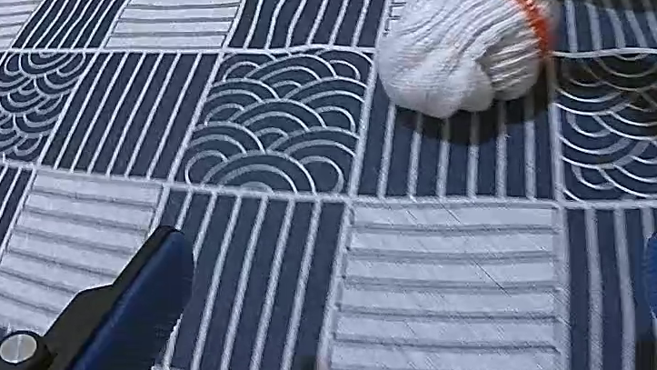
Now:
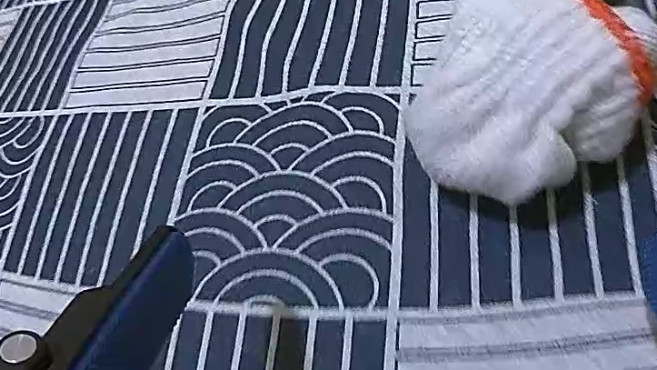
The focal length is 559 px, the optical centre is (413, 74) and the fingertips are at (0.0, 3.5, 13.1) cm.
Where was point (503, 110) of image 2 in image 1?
[440, 46]
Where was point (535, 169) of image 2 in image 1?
[459, 91]
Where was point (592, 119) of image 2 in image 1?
[502, 57]
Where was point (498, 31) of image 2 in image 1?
out of view
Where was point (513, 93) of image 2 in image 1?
[447, 35]
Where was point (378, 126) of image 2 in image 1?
[355, 75]
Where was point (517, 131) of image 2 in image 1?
[448, 60]
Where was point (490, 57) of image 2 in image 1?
[433, 12]
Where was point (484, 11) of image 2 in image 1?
out of view
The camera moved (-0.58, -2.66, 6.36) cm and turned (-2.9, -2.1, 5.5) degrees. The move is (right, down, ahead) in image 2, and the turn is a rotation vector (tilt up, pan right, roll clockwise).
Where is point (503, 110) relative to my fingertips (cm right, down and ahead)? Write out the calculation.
In image 1: (440, 46)
Lens distortion: small
Without the rotation = (440, 46) rotated by (2.9, 2.1, -5.5) degrees = (457, 14)
Disparity in y = 14 - 110 = -96 px
Pixels from centre = 14 - 74 = -60 px
Depth = (focal length * move down - pixels from centre * move ahead) / disparity = (559 * (-2.66) - (-60) * 6.36) / (-96) = (-1486.94 - (-381.6)) / (-96) = -1105.34 / (-96) = 11.5 cm
Right of the camera = (x - centre x) * depth / focal length = (503 - 413) * 11.5 / 559 = 1.9 cm
Down from the camera = (y - centre y) * depth / focal length = (110 - 74) * 11.5 / 559 = 0.7 cm
From the fingertips = (right, down, depth) - fingertips = (1.9, 0.7, 11.5) - (0.0, 3.5, 13.1) = (1.9, -2.8, -1.6) cm
Between the fingers? no
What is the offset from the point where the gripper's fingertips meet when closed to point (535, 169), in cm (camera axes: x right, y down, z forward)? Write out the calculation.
In image 1: (459, 91)
Lens distortion: small
Without the rotation = (459, 91) rotated by (2.9, 2.1, -5.5) degrees = (480, 57)
Disparity in y = 57 - 169 = -112 px
Pixels from centre = 57 - 74 = -17 px
Depth = (focal length * move down - pixels from centre * move ahead) / disparity = (559 * (-2.66) - (-17) * 6.36) / (-112) = (-1486.94 - (-108.12)) / (-112) = -1378.82 / (-112) = 12.3 cm
Right of the camera: about 2.8 cm
Down from the camera: about 2.2 cm
From the fingertips = (right, down, depth) - fingertips = (2.8, 2.2, 12.3) - (0.0, 3.5, 13.1) = (2.8, -1.3, -0.8) cm
Between the fingers? maybe
